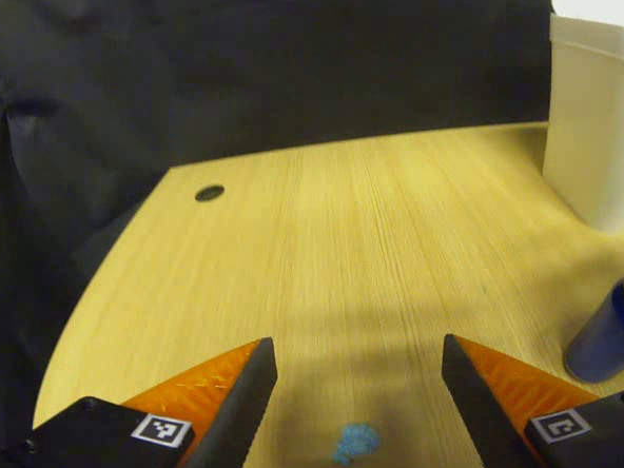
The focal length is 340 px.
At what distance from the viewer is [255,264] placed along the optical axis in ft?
1.138

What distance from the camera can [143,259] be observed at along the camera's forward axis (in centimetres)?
38.3

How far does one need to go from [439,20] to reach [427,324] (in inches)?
19.86

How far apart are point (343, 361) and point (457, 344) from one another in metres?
0.126

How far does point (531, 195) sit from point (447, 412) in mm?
318

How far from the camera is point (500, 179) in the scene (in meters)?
0.398

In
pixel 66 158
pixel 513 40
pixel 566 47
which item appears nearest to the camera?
pixel 566 47

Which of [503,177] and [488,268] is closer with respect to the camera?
[488,268]

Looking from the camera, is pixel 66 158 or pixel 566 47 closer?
pixel 566 47

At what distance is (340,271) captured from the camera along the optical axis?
320 mm

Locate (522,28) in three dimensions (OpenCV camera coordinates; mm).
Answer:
(324, -361, 359)

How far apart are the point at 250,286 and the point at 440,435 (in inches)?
8.85

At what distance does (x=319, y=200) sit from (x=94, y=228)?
516 millimetres

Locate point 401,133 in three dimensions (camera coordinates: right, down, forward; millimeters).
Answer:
(159, -206, 568)

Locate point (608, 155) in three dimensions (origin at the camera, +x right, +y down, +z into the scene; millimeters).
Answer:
(293, -80, 231)

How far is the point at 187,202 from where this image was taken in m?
0.479

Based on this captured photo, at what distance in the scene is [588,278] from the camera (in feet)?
0.769

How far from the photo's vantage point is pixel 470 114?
524 mm

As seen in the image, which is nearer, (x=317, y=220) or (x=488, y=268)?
(x=488, y=268)

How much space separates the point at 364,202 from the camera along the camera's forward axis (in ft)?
1.333

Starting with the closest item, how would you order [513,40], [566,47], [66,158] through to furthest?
1. [566,47]
2. [513,40]
3. [66,158]

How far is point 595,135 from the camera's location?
0.243 metres

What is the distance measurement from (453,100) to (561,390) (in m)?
0.567
